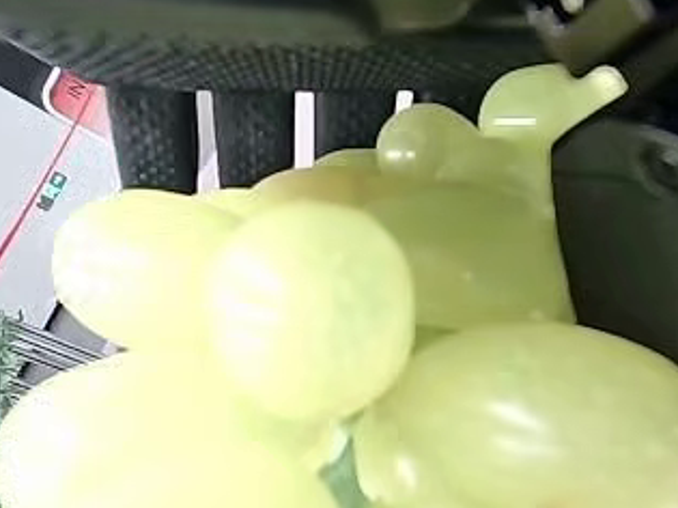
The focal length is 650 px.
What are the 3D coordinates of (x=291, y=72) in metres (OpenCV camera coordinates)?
(-0.005, -0.020, 0.074)

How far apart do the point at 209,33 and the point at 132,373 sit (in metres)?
0.036

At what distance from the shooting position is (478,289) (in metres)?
0.076

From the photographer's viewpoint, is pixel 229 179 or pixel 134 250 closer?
pixel 134 250

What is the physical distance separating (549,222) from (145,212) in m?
0.048

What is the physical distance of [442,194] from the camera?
8.4 centimetres

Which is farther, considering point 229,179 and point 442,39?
point 229,179

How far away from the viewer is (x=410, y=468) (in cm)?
6.8

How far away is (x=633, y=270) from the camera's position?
7.0cm

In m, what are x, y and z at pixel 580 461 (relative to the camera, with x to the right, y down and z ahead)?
(0.022, 0.019, 0.061)

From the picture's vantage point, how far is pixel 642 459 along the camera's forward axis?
2.43 inches

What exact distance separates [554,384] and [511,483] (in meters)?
0.010

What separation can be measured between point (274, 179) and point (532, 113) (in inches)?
1.46

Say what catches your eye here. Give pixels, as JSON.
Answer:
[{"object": "grapes", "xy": [323, 463]}]

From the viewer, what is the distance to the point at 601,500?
0.202 ft

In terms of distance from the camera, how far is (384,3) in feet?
0.187

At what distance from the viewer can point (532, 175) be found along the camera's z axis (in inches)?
3.29
